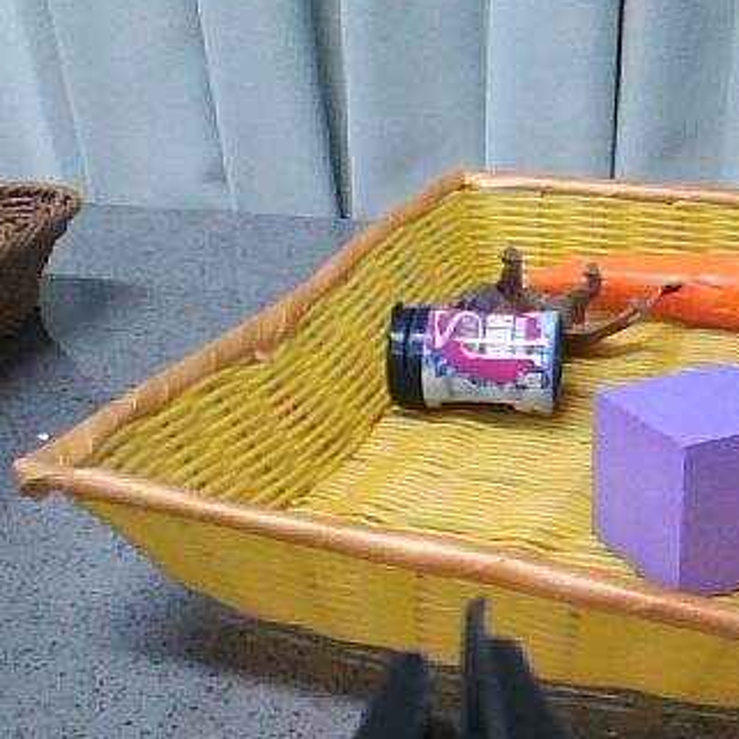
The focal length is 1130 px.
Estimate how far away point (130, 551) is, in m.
0.46
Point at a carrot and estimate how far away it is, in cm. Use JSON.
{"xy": [726, 288], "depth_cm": 59.2}
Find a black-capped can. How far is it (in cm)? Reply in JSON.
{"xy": [454, 357], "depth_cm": 50.8}
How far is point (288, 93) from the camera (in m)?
0.78
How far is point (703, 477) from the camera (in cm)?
37.4
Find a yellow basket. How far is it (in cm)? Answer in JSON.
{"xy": [311, 461], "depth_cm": 47.9}
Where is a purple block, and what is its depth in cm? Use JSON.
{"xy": [710, 456], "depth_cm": 37.1}
